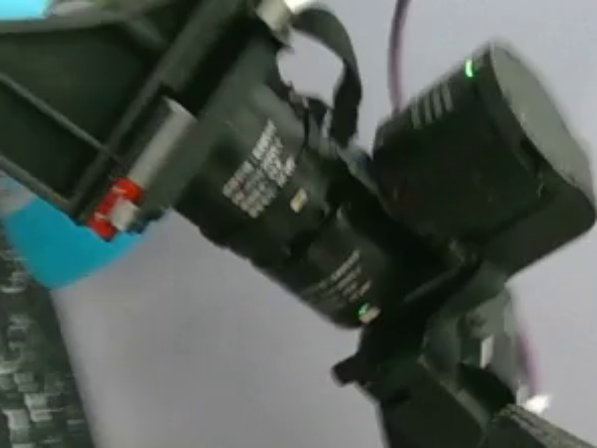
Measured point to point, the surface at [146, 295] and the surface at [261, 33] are 62.3 centimetres apart.
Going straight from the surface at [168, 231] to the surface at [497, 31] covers 35.8 centimetres.
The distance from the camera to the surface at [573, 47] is 75.2 centimetres.
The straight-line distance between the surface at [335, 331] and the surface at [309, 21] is 53.8 centimetres.
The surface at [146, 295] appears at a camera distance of 88.6 centimetres.
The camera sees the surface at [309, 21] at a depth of 31.5 centimetres.
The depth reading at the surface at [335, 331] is 82.4 centimetres.
